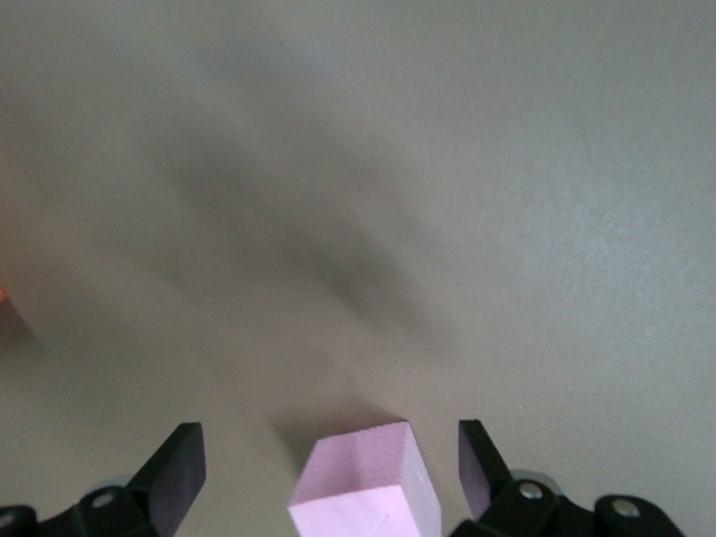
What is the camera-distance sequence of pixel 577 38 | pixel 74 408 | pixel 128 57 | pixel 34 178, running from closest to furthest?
pixel 577 38, pixel 128 57, pixel 34 178, pixel 74 408

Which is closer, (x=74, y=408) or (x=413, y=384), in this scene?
(x=413, y=384)

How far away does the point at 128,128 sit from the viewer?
249 millimetres

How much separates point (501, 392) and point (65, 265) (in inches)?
10.99

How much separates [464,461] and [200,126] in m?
0.21

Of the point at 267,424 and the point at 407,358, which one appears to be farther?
the point at 267,424

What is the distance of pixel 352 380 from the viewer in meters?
0.26

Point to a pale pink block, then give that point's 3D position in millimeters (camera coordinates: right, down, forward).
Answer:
[365,480], at (2, 103, 211)

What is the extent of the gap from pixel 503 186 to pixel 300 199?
0.11 metres

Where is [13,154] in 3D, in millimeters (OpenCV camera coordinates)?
(-214, -71, 264)

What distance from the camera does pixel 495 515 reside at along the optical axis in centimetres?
9.3

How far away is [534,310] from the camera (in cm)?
23.1

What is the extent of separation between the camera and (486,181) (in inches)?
8.79

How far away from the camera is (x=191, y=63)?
23.6 centimetres

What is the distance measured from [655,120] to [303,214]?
181 mm

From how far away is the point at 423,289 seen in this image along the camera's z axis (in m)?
0.24

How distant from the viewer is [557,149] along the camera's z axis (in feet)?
0.70

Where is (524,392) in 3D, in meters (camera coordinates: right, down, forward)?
(0.091, 0.068, 0.241)
